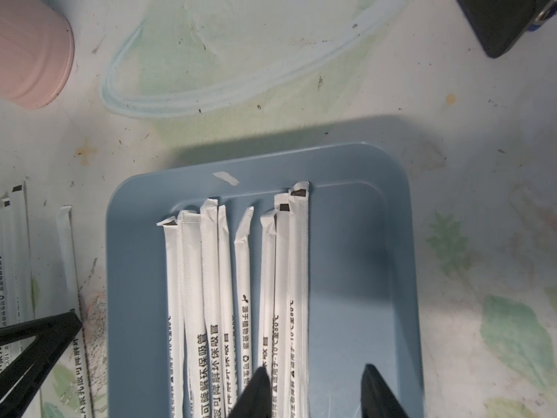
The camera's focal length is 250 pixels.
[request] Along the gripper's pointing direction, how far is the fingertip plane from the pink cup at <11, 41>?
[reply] Around 17.3 centimeters.
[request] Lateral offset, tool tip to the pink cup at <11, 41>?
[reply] 23.4 centimeters to the left.
